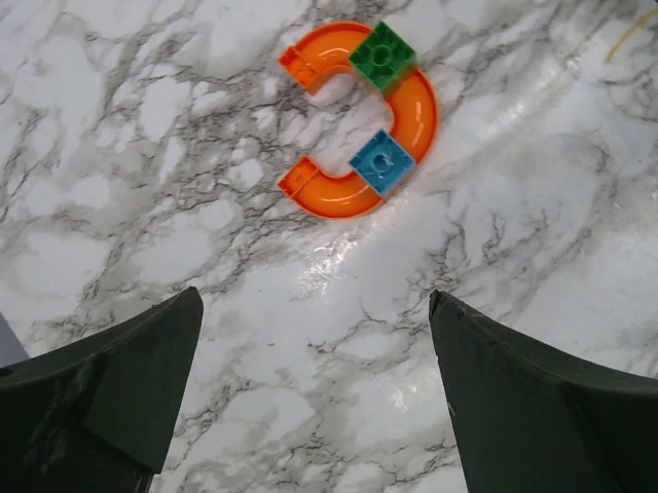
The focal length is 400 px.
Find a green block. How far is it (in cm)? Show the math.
Pixel: (382, 57)
Opposite edges: (364, 39), (403, 77)
Size in pixels = sqrt((403 - 364)^2 + (77 - 39)^2) = 54 px
True size: about 3.5 cm
Distance from the camera = focal length * true size / size in pixels = 400 * 3.5 / 54 = 25.9 cm
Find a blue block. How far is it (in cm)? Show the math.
Pixel: (381, 162)
Opposite edges: (365, 145), (400, 180)
Size in pixels = sqrt((400 - 365)^2 + (180 - 145)^2) = 49 px
True size: about 3.3 cm
Distance from the camera = focal length * true size / size in pixels = 400 * 3.3 / 49 = 26.9 cm
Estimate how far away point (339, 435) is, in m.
0.322
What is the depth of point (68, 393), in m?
0.076
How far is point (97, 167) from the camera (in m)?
0.357
